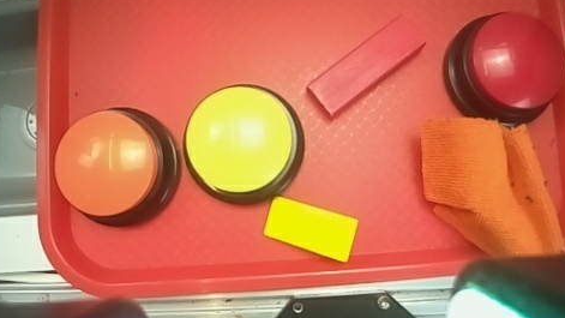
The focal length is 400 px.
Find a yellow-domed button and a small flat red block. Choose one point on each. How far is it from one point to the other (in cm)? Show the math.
Yellow-domed button: at (240, 142), depth ≈ 28.0 cm
Small flat red block: at (366, 65), depth ≈ 29.6 cm
Gap across the image ≈ 10.9 cm
Depth gap = 29.6 - 28.0 = 1.6 cm
Straight-line distance = √(gap across the image² + depth gap²) = √(10.9² + 1.6²) = 11.0 cm
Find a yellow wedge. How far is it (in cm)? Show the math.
Position in the image: (312, 229)
Opposite edges: (267, 215), (353, 242)
Size in the image = √((353 - 267)² + (242 - 215)²) = 90 px
Physical size ≈ 6.7 cm
Depth = focal length × physical size / size in the image = 400 × 6.7 / 90 = 29.8 cm
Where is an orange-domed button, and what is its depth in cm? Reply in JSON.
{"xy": [115, 162], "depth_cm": 26.9}
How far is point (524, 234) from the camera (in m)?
0.259
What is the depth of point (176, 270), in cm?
30.0
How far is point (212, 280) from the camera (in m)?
0.289
